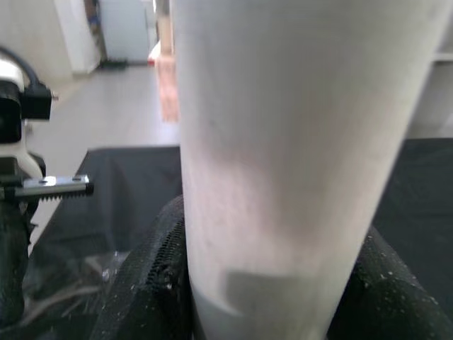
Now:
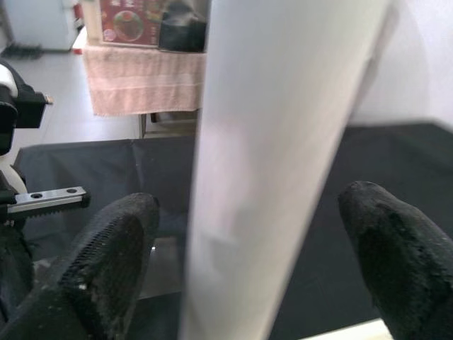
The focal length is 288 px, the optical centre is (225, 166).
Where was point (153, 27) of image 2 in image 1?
hidden
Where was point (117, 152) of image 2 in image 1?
[170, 157]
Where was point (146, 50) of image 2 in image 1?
hidden
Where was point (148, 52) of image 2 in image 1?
hidden
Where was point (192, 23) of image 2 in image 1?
hidden
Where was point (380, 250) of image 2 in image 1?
on the gripper
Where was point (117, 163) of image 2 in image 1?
[169, 168]
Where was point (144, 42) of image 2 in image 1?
hidden
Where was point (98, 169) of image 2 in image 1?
[151, 173]
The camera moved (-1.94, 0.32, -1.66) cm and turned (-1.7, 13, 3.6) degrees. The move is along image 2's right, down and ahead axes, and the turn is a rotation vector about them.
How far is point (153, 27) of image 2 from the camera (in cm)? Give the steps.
In image 1: hidden, so can't triangulate
Estimated depth: about 86.1 cm
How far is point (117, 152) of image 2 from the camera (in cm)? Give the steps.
In image 1: (170, 157)
Lens distortion: small
Corrected for the turn = (170, 157) rotated by (1.7, -13, -3.6) degrees = (97, 153)
Shift in x = 97 - 117 = -20 px
Pixels from centre = 97 - 225 = -128 px
Depth = (focal length * move right - pixels from centre * move ahead) / shift = (288 * (-1.94) - (-128) * (-1.66)) / (-20) = (-558.72 - 212.48) / (-20) = -771.2 / (-20) = 38.6 cm
